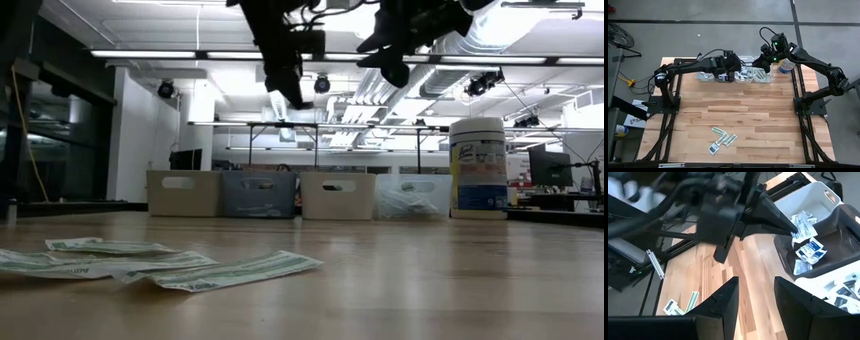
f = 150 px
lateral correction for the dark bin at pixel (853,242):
26.4 cm to the right
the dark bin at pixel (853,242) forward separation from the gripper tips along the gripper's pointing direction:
26.8 cm
